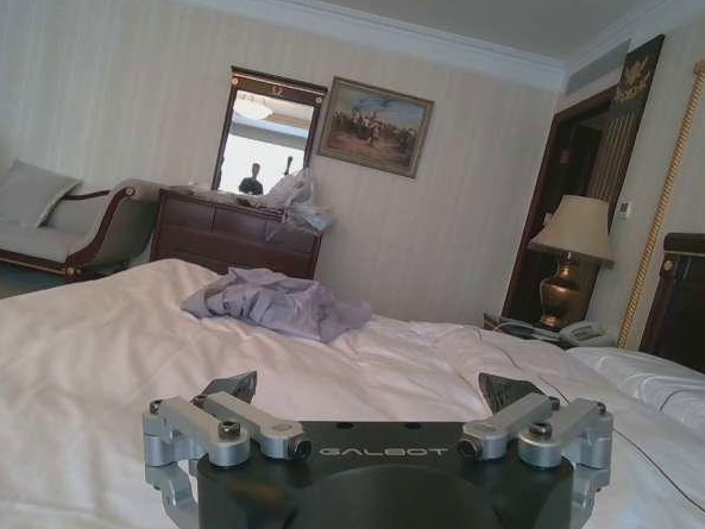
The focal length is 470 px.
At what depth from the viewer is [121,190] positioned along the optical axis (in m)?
2.916

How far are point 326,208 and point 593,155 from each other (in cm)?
202.1

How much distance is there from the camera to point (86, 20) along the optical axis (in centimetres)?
350.7

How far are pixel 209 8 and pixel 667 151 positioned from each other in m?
3.216

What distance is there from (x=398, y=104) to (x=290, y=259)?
1.496 metres

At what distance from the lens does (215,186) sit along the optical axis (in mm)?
3613

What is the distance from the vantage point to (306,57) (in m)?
3.588

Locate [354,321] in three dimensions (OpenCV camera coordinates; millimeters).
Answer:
(8, 189, 1540)

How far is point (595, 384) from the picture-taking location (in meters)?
1.173

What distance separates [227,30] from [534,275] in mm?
3022

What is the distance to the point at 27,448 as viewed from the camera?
0.499 metres

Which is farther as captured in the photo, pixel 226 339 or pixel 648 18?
pixel 648 18

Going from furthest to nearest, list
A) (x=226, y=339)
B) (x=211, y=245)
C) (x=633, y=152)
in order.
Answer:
(x=211, y=245) → (x=633, y=152) → (x=226, y=339)

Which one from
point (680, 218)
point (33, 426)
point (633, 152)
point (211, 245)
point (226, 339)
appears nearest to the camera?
point (33, 426)

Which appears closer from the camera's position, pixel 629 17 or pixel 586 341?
pixel 586 341

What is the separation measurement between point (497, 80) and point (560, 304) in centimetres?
202.3

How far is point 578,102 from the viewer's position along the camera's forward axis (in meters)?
3.300

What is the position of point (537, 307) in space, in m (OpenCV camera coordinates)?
(1.444, 0.334, 3.632)

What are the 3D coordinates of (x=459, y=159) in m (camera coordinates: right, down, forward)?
(0.843, -0.825, 3.696)

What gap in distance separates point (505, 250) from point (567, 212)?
1.356 metres

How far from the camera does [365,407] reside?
0.832 meters

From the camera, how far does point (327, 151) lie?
3.649 metres

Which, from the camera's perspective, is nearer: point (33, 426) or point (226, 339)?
point (33, 426)
